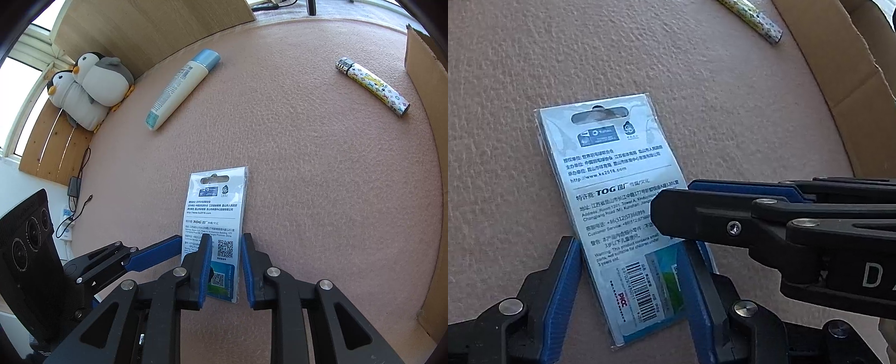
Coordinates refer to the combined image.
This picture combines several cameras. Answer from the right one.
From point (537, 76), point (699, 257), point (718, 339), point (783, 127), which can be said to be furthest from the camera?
point (783, 127)

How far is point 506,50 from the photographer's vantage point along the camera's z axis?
0.461 ft

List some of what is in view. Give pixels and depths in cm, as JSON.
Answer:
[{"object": "flat packet", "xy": [613, 217], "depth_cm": 13.2}]

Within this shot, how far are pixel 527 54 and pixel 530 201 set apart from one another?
80 mm

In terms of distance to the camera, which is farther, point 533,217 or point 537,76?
point 537,76

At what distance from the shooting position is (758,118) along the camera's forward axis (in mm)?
205

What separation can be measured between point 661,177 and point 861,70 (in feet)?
0.634

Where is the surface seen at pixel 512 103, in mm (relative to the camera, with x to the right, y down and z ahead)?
(-74, -36, 134)

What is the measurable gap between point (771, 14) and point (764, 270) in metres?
0.243

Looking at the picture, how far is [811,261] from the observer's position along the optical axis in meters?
0.075

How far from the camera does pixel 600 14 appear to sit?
0.177m

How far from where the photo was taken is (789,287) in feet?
0.258

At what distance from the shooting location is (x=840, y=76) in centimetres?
23.6

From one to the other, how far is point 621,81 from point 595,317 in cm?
12.0

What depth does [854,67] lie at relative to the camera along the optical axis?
22.1 cm

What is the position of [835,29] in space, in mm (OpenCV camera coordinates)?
(146, -126, 228)

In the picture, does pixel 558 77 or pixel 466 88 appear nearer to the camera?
pixel 466 88

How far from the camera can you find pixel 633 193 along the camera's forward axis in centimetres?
14.0
